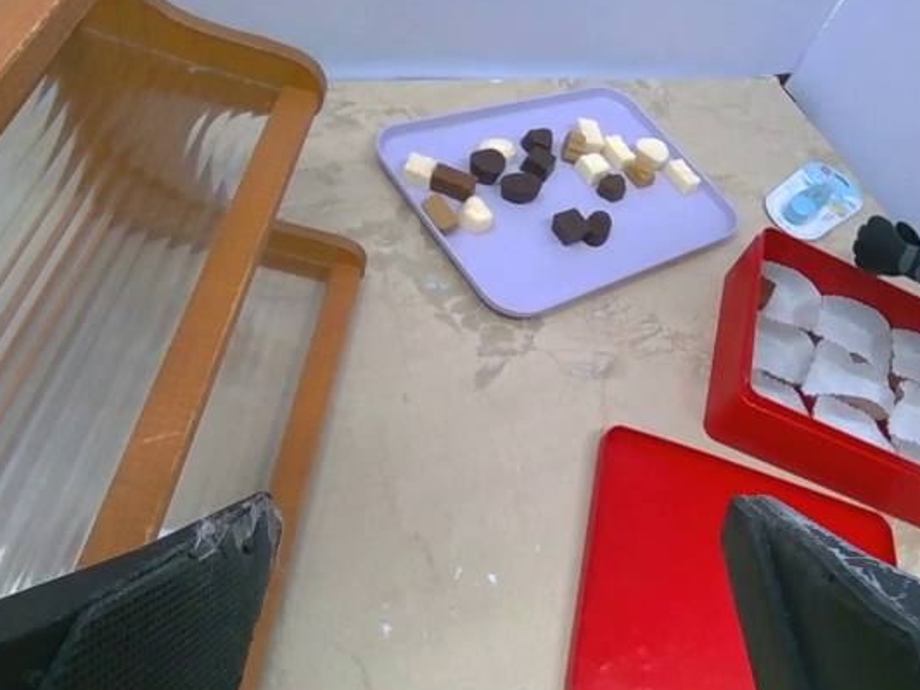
Query: From the camera's view, which side of the gripper is the red lid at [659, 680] not on, right or left? Return JSON.
Result: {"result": "left"}
Query: Were the red lid dragged directly away from the gripper, would it drift right or left in this view? Return JSON.
Result: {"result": "right"}
Query: Say someone nudges the red box at [756, 426] straight away from the middle of the picture. Would it slide left or right? Return JSON.
Result: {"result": "right"}
